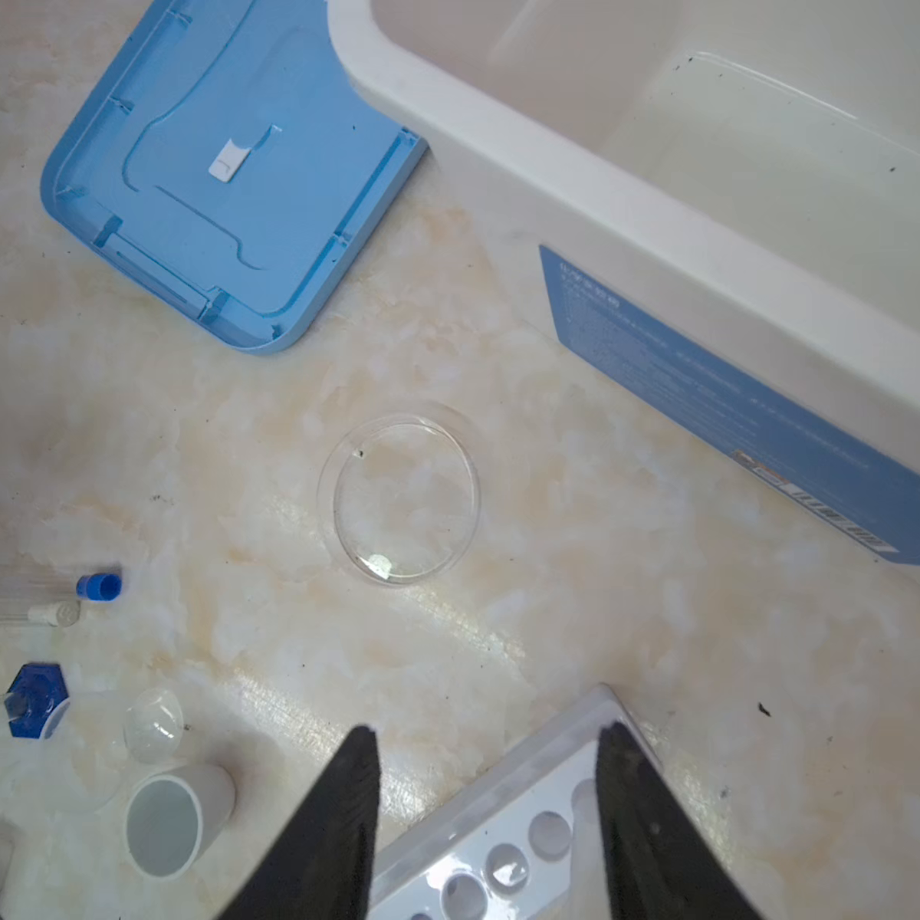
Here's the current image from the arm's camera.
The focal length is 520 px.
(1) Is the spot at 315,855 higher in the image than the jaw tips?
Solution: No.
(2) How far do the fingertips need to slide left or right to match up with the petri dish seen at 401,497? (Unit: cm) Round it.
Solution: Left: 4 centimetres.
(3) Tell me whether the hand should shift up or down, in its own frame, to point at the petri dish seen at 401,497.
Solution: Down.
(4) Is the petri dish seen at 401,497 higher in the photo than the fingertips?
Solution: Yes.
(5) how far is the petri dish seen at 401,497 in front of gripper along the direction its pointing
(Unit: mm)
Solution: About 195 millimetres.
